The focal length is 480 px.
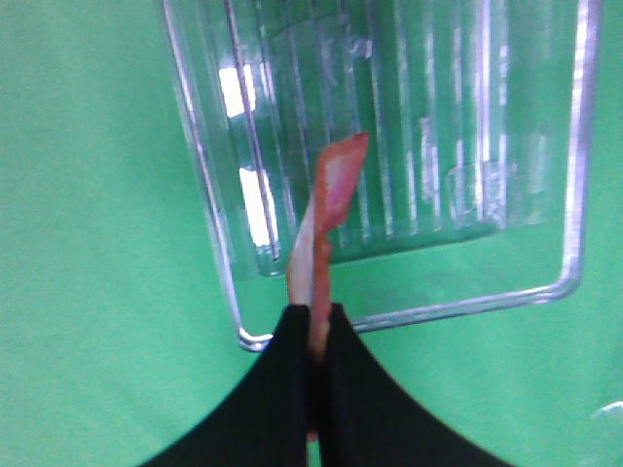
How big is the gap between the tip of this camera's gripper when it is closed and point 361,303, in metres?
0.143

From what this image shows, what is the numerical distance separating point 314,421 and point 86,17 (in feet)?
0.619

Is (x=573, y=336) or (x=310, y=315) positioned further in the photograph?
(x=573, y=336)

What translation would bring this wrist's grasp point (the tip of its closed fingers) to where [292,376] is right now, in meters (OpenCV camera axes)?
(-0.003, -0.003, -0.037)

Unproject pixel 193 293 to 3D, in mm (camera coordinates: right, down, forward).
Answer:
(-60, 42, 247)

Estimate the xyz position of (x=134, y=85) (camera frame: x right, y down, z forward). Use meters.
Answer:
(-0.078, -0.057, 0.215)

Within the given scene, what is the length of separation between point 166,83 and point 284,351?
0.529 feet

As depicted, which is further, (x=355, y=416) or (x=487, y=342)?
(x=487, y=342)

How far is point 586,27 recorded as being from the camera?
230 mm

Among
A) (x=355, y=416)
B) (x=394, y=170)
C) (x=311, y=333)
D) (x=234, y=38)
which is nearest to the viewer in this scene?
(x=355, y=416)

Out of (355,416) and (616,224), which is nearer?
(355,416)

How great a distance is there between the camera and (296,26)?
0.704 feet

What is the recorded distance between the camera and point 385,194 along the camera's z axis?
0.243m

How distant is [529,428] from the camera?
0.297m

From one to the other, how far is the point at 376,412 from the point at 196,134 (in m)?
0.176

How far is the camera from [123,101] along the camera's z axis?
0.217 meters

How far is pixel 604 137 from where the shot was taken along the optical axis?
24.8cm

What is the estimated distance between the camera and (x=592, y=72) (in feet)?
0.778

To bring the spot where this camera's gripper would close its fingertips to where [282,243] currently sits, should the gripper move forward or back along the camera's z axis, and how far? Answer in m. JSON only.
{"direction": "forward", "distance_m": 0.122}

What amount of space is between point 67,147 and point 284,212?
104mm

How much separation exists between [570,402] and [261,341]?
19.4 centimetres

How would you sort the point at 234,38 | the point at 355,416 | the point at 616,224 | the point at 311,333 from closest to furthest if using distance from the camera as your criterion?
the point at 355,416
the point at 311,333
the point at 234,38
the point at 616,224

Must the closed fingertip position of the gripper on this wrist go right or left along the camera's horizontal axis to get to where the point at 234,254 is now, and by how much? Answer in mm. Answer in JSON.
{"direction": "left", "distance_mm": 38}

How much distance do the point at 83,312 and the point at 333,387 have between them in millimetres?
201

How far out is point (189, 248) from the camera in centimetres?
24.0

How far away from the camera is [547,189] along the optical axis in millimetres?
253

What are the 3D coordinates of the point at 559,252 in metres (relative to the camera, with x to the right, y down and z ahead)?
(0.137, 0.022, 0.265)
